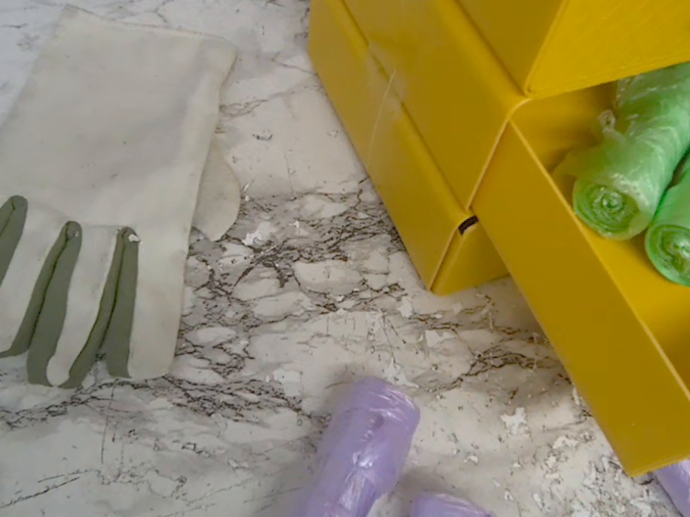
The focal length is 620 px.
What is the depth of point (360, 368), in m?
0.34
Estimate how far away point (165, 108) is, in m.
0.41
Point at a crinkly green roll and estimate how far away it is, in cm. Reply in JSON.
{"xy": [652, 122], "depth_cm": 29.1}
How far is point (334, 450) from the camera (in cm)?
29.1
